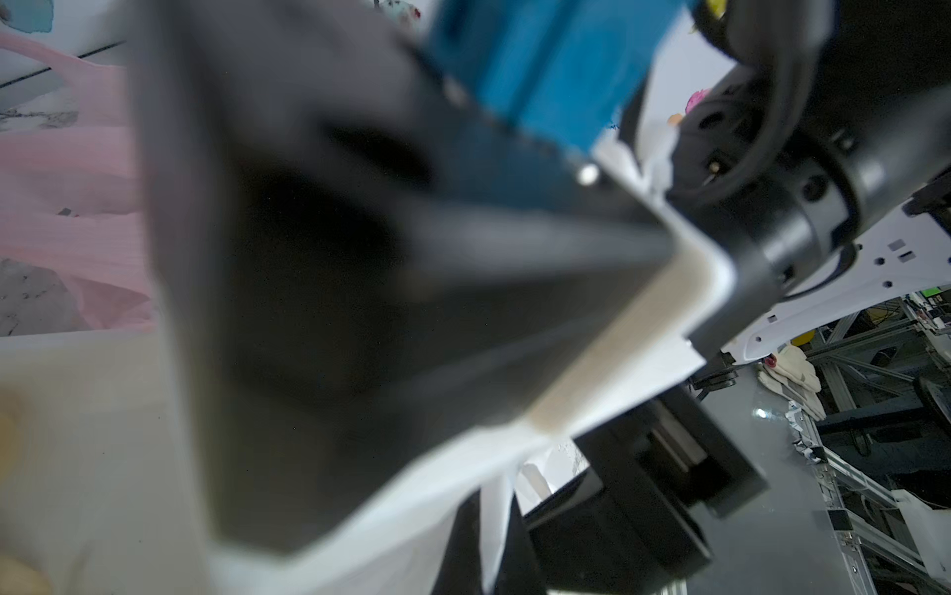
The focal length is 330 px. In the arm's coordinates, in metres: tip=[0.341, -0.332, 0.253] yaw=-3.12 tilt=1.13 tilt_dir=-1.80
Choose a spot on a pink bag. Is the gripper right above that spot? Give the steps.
Pink bag: pixel (87, 257)
Spot straight below the gripper: (346, 529)
Error right in the picture ≈ -0.155 m
Error up in the picture ≈ 0.090 m
Picture right, in the arm's axes = (cos(yaw), sin(yaw)) = (cos(-3.12), sin(-3.12)) = (-1.000, -0.022)
Picture up, in the arm's axes = (-sin(yaw), cos(yaw)) = (0.022, -1.000)
Move = error right * picture right + error up * picture up = -0.155 * (-1.000, -0.022) + 0.090 * (0.022, -1.000) = (0.157, -0.087) m
Goal = tip + move = (0.341, -0.332) + (0.157, -0.087) = (0.498, -0.419) m
Length of the move = sqrt(0.157^2 + (-0.087)^2) = 0.179 m
Lined up (within 0.02 m)? 0.179 >= 0.02, so no
